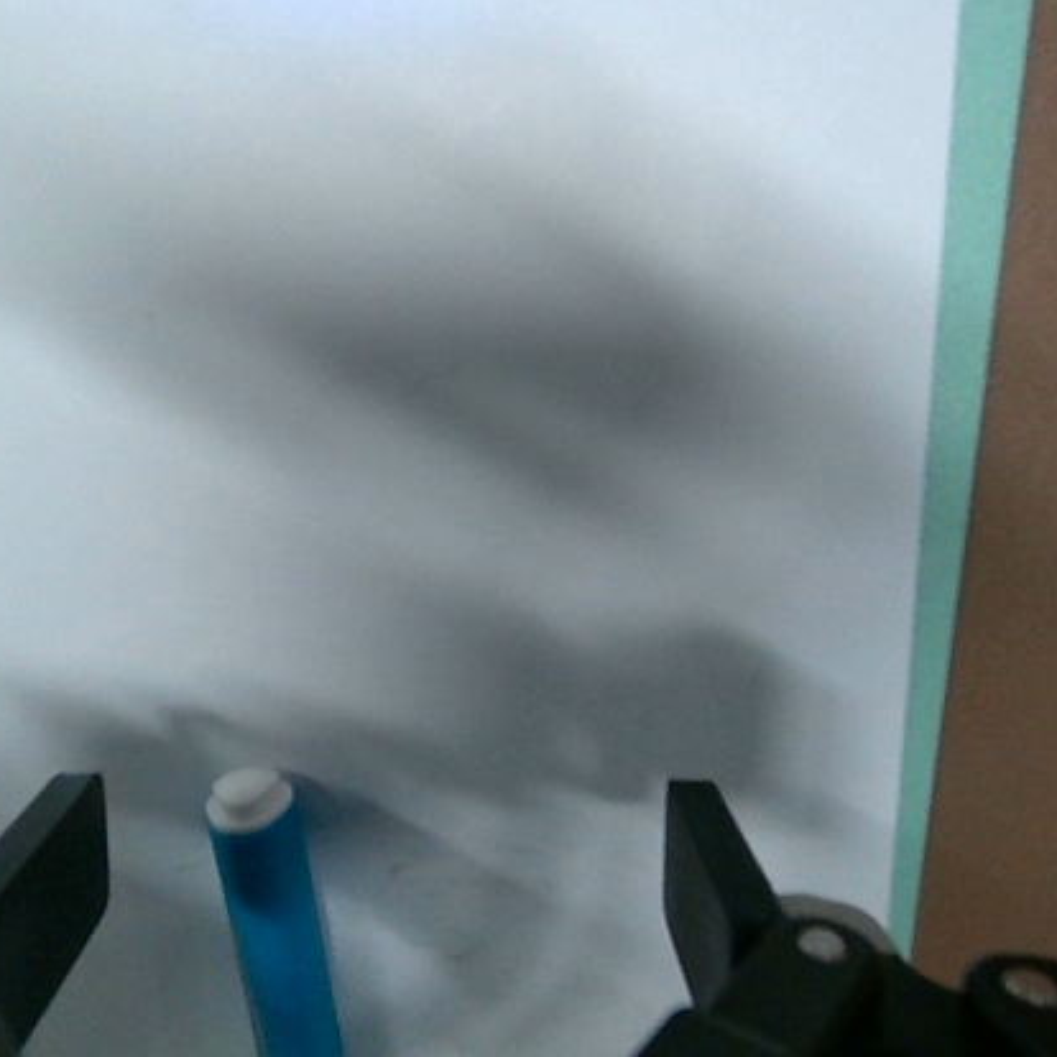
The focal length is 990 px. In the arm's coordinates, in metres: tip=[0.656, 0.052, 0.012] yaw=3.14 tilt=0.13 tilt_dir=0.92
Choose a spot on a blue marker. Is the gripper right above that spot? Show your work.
Blue marker: at (259, 841)
Where the gripper would land: (405, 764)
Error right in the picture ~ -0.024 m
Error up in the picture ~ -0.008 m
Picture right, in the arm's axes = (cos(yaw), sin(yaw)) = (cos(3.14), sin(3.14)) = (-1.000, 0.002)
Picture up, in the arm's axes = (-sin(yaw), cos(yaw)) = (-0.002, -1.000)
Move = error right * picture right + error up * picture up = -0.024 * (-1.000, 0.002) + (-0.008) * (-0.002, -1.000) = (0.024, 0.008) m
New position = tip + move = (0.656, 0.052) + (0.024, 0.008) = (0.680, 0.060) m
Distance to move = sqrt(0.024**2 + 0.008**2) = 0.025 m
Lined up (within 0.02 m)? 0.025 >= 0.02, so no
